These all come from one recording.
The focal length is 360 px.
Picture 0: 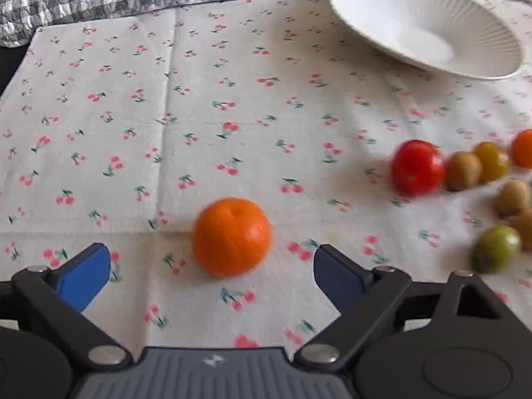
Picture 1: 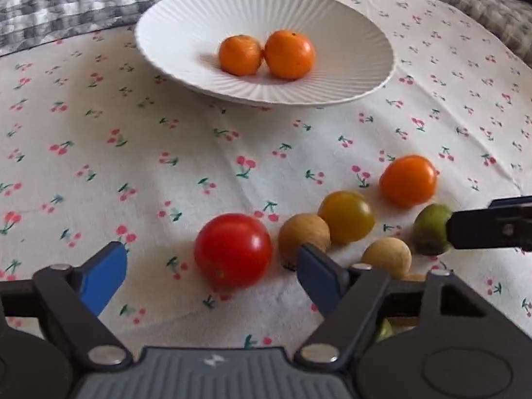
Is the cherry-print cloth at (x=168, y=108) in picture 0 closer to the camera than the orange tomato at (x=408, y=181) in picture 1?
no

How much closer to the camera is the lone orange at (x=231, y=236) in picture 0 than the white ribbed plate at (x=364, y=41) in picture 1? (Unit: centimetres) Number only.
11.4

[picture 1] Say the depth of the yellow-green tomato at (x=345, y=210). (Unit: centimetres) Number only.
18.0

